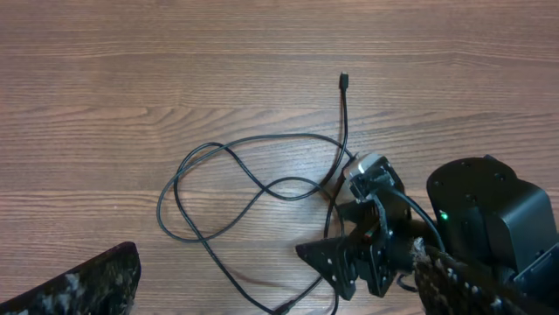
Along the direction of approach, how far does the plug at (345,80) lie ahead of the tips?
38.0 cm
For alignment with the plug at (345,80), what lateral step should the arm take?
10.1 cm right
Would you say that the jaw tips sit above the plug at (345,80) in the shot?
no
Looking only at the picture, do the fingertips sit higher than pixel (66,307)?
yes
